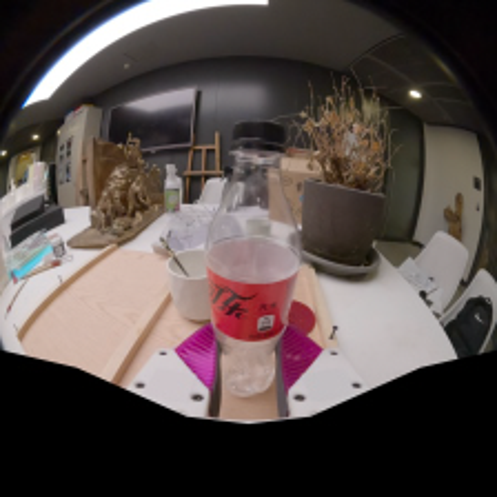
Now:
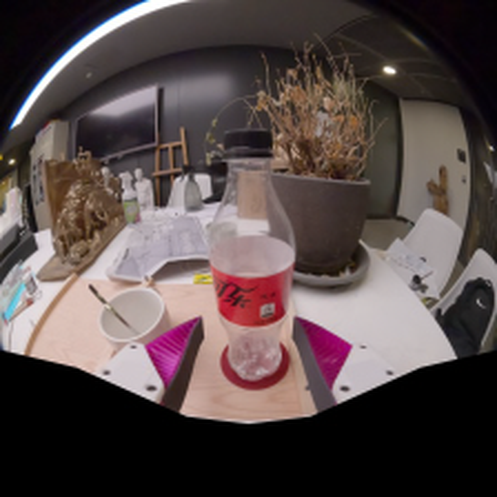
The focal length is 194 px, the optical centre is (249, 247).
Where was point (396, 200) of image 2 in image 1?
[413, 225]
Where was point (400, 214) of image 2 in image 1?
[416, 238]
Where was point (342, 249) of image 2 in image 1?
[359, 247]
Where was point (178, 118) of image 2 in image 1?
[214, 122]
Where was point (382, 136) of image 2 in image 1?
[406, 160]
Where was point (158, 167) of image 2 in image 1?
[190, 167]
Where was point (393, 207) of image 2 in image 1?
[411, 231]
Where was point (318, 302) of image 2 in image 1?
[337, 286]
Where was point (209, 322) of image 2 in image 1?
hidden
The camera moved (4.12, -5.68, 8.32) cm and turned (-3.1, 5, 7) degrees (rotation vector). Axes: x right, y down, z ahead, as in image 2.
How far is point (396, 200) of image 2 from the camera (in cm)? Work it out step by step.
Match in image 1: (413, 225)
Lens distortion: too large to triangulate
Estimated depth ≈ 294.2 cm
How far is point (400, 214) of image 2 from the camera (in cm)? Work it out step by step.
Match in image 1: (416, 238)
Lens distortion: too large to triangulate
Estimated depth ≈ 304.6 cm
